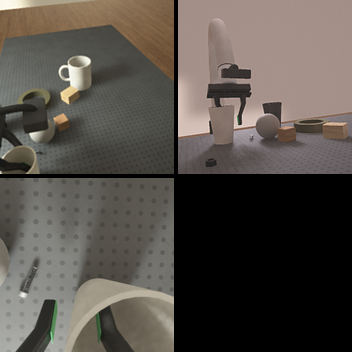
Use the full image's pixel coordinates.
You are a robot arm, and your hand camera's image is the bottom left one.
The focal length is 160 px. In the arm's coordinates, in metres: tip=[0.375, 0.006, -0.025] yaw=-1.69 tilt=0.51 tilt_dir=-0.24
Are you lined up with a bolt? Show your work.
Bolt: at (28, 283)
Spot straight below the gripper: (75, 299)
Gap right in the picture ≈ -0.044 m
Gap up in the picture ≈ 0.010 m
Picture right, in the arm's axes = (cos(yaw), sin(yaw)) = (cos(-1.69), sin(-1.69)) = (-0.119, -0.993)
Picture up, in the arm's axes = (-sin(yaw), cos(yaw)) = (0.993, -0.119)
Move = gap right · picture right + gap up · picture up = -0.044 · (-0.119, -0.993) + 0.010 · (0.993, -0.119) = (0.015, 0.043) m
Target = tip + move = (0.375, 0.006) + (0.015, 0.043) = (0.390, 0.049) m
Length of the move = √(0.015² + 0.043²) = 0.046 m
Lined up (within 0.02 m)? 0.046 ≥ 0.02, so no
